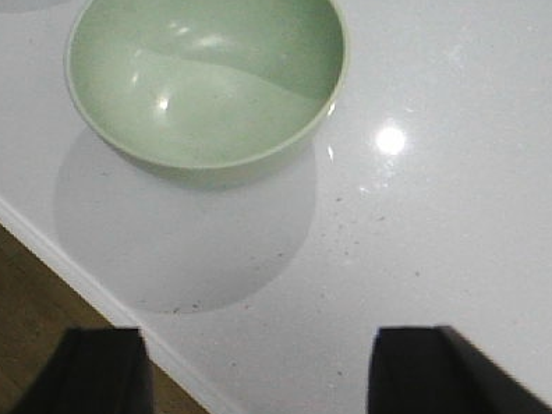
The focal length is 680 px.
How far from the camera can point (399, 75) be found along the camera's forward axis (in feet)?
1.256

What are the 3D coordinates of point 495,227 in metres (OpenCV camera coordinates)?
(0.107, 0.010, 0.342)

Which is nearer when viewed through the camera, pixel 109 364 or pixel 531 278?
pixel 109 364

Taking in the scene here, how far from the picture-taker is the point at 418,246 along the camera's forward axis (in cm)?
33.7

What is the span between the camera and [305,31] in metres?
0.346

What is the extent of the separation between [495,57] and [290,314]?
0.189 meters

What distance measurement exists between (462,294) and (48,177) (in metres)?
0.214

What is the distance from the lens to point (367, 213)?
344 millimetres

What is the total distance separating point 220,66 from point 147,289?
0.126 m

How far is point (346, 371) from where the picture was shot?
0.309 meters

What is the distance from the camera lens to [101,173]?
354mm

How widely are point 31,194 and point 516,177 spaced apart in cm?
24.7

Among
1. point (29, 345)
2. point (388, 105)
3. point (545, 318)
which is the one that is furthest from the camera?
point (29, 345)

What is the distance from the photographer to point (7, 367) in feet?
3.520

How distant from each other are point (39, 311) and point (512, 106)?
0.927 metres

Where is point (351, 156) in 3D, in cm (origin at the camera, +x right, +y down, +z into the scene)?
(3.9, -2.6, 35.8)

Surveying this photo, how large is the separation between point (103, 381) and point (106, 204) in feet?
0.856

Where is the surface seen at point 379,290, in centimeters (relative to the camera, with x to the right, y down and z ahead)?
(4.9, 3.9, 32.6)

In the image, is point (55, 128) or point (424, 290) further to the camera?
point (55, 128)

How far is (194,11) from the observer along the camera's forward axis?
1.192ft

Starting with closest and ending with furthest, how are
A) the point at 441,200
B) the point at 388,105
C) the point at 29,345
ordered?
the point at 441,200 → the point at 388,105 → the point at 29,345

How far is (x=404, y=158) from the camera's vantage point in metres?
0.359

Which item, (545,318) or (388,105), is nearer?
(545,318)
